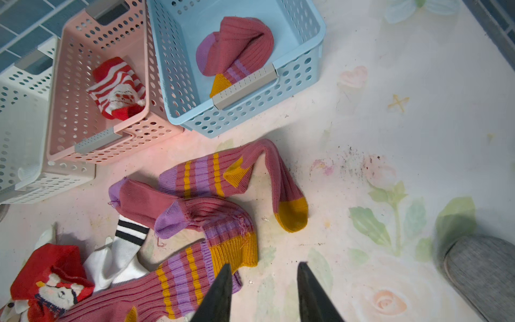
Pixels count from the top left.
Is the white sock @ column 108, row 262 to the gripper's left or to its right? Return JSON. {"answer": "left"}
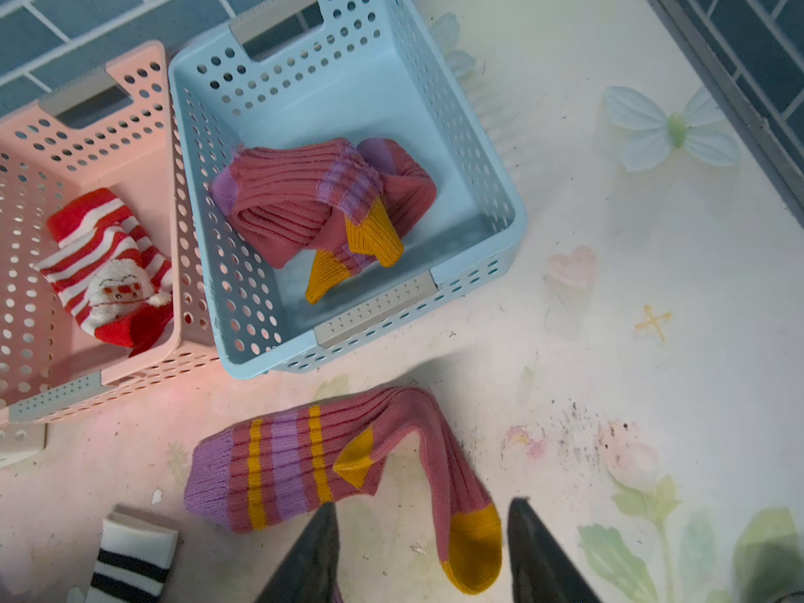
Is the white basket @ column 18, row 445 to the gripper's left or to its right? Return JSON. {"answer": "left"}
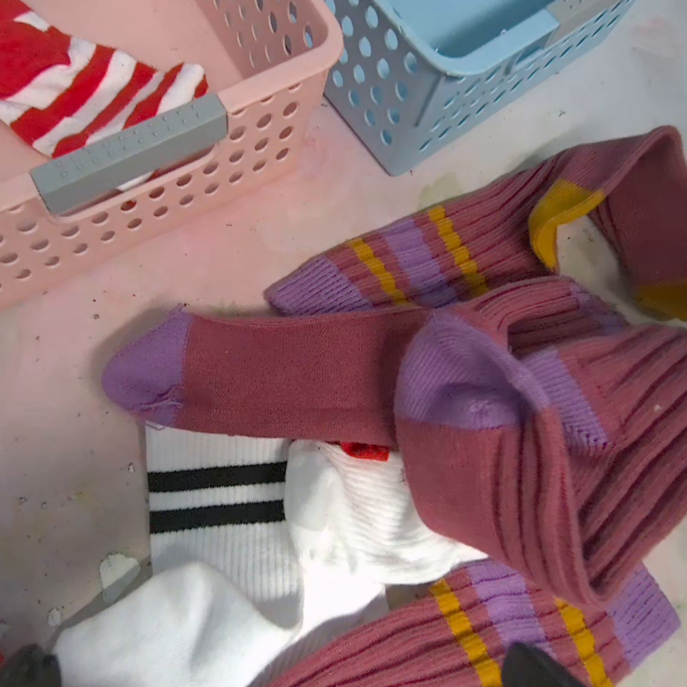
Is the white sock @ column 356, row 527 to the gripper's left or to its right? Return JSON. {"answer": "right"}
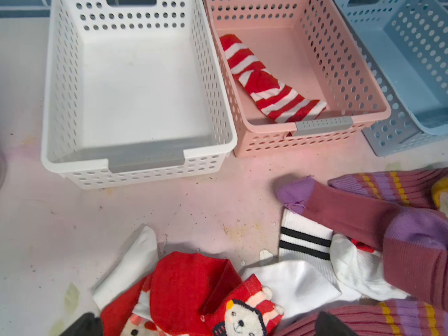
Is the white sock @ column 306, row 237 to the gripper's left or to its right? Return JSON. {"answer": "right"}
